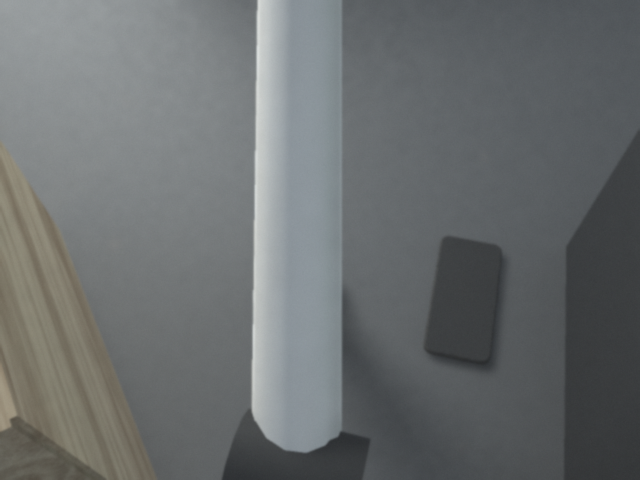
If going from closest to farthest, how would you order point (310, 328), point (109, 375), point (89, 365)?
point (310, 328)
point (89, 365)
point (109, 375)

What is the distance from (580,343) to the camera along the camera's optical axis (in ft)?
2.21

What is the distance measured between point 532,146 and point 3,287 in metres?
0.66

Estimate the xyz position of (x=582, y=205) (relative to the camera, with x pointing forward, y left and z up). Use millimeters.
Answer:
(813, -314, 41)

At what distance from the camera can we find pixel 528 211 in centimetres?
81.0

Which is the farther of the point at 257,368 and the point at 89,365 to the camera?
the point at 89,365

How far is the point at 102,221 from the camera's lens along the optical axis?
80.7 centimetres

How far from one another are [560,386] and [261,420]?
1.622ft

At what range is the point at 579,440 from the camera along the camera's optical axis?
629mm

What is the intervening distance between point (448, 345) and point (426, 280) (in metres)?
0.08

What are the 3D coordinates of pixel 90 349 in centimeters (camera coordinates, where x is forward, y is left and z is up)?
(61.5, 20.8, -9.9)

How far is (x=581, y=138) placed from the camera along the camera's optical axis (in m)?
0.86

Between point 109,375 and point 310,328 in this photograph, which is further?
point 109,375

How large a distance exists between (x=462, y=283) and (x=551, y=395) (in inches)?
5.82

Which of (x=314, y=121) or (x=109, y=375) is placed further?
(x=109, y=375)

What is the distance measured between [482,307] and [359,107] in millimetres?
317

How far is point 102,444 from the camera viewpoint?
1.548ft

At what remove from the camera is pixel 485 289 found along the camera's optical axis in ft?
2.46

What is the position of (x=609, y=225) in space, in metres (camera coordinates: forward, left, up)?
(0.642, -0.273, 0.014)

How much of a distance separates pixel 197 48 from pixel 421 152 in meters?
0.35

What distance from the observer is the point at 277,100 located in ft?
1.01

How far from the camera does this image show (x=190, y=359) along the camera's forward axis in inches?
28.34

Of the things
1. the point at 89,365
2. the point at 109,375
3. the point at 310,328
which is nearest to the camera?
the point at 310,328
